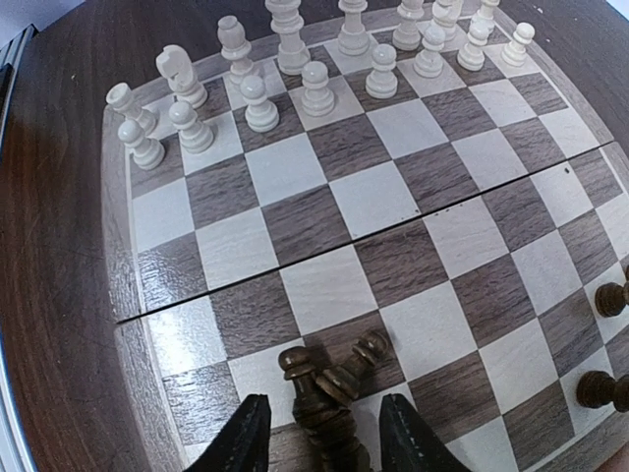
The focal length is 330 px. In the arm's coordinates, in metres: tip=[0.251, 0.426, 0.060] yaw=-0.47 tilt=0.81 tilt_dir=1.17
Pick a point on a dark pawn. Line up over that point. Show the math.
Dark pawn: at (339, 381)
Where the gripper would land: (326, 408)
Offset right in the picture ≈ 0.004 m
Offset up in the picture ≈ 0.010 m
Picture right, in the arm's axes = (cos(yaw), sin(yaw)) = (cos(-0.47), sin(-0.47)) = (0.892, -0.453)
Picture up, in the arm's axes = (-sin(yaw), cos(yaw)) = (0.453, 0.892)
Move = offset right · picture right + offset up · picture up = 0.004 · (0.892, -0.453) + 0.010 · (0.453, 0.892) = (0.008, 0.007) m
Target = tip + move = (0.251, 0.426) + (0.008, 0.007) = (0.259, 0.433) m
Distance to move = √(0.008² + 0.007²) = 0.011 m
Lined up to begin with (within 0.02 m)? 0.011 < 0.02, so yes
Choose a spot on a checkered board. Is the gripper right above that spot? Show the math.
Checkered board: at (448, 215)
Where the gripper would land: (326, 408)
Offset right in the picture ≈ 0.052 m
Offset up in the picture ≈ 0.072 m
Picture right, in the arm's axes = (cos(yaw), sin(yaw)) = (cos(-0.47), sin(-0.47)) = (0.892, -0.453)
Picture up, in the arm's axes = (-sin(yaw), cos(yaw)) = (0.453, 0.892)
Move = offset right · picture right + offset up · picture up = 0.052 · (0.892, -0.453) + 0.072 · (0.453, 0.892) = (0.079, 0.041) m
Target = tip + move = (0.251, 0.426) + (0.079, 0.041) = (0.330, 0.467) m
Distance to move = √(0.079² + 0.041²) = 0.089 m
Lined up (within 0.02 m)? 0.089 ≥ 0.02, so no
